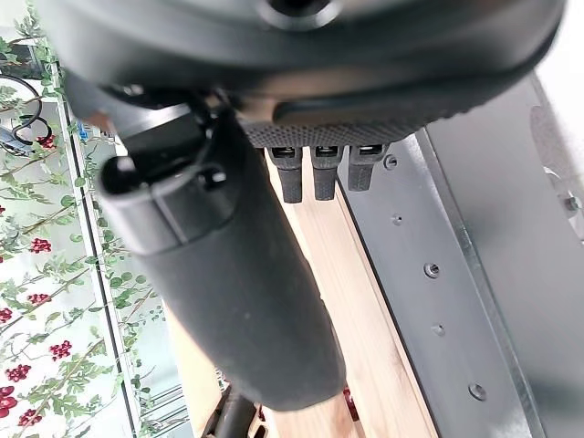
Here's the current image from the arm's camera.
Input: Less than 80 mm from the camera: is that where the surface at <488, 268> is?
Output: No.
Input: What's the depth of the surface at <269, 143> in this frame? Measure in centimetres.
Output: I'd estimate 8.1 cm.
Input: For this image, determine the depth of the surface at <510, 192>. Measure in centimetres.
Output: It's roughly 18.7 cm from the lens.
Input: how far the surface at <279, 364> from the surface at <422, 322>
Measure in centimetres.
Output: It comes to 18.4 cm.
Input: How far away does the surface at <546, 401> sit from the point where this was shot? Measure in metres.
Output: I'd say 0.173 m.
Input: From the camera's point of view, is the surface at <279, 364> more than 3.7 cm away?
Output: Yes.
